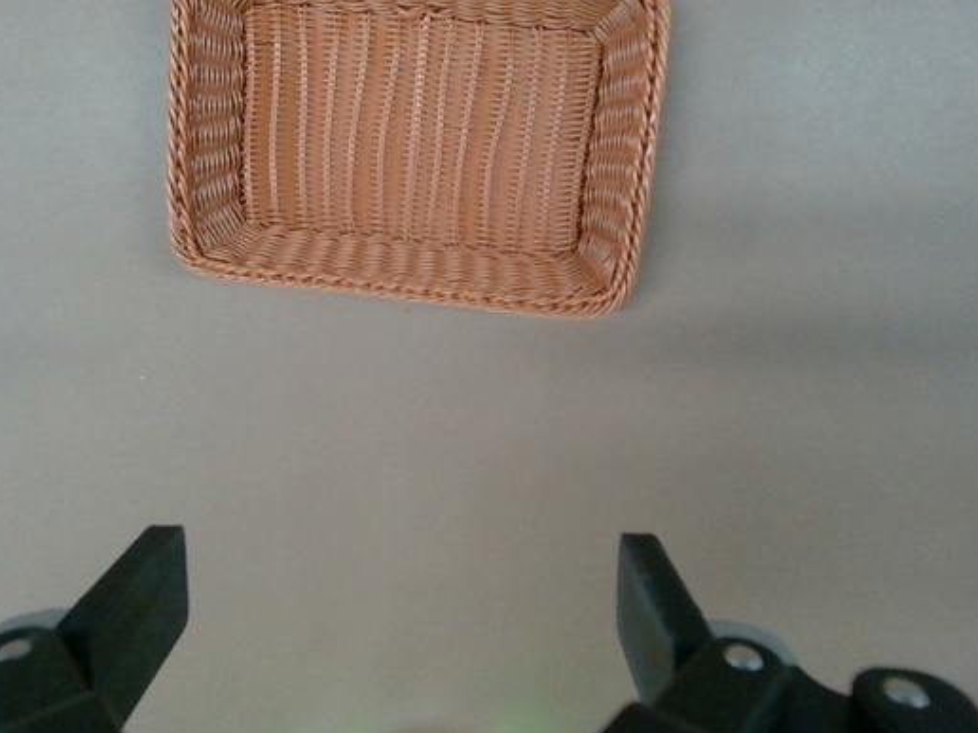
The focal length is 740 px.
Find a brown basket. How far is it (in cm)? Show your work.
Location: (416, 122)
Endpoints: (171, 96), (655, 147)
Size in the image = √((655 − 171)² + (147 − 96)²) = 487 px
True size ≈ 34.5 cm
Depth = focal length × true size / size in the image = 740 × 34.5 / 487 = 52.4 cm
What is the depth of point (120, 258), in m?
0.61
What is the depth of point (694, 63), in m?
0.56
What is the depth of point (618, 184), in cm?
54.1
